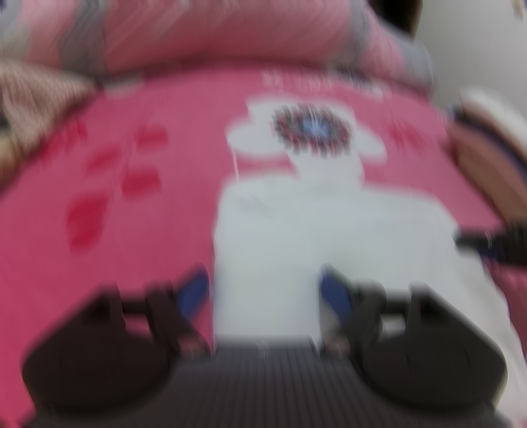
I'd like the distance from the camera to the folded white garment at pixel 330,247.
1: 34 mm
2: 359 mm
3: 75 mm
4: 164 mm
4
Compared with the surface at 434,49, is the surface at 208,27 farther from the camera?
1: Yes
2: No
2
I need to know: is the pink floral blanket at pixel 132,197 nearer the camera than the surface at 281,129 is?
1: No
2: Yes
2
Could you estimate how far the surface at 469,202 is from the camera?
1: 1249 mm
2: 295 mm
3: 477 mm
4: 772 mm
2
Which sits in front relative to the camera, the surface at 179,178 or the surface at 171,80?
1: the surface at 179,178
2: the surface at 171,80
1
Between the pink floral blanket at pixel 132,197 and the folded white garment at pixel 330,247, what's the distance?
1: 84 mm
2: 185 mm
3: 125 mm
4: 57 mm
2
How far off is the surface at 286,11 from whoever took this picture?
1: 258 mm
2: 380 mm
2
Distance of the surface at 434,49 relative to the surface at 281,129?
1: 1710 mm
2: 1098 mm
1
